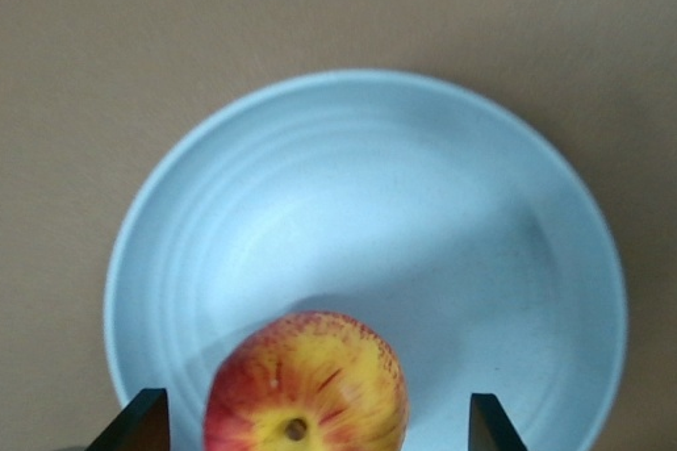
Q: I need to line up with the apple. How far sideways (cm)? Leave out the unit. Use signs: + is right.
A: -0.3
Q: From the fingertips, how far forward (along the gripper axis) is the blue plate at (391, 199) (cm)? Leave out the unit.
A: 4.7
Q: What's the planar correction from the current tool axis to the blue plate (cm)? Leave out the unit. Use signs: + is right and down.
A: [+2.6, -7.1]
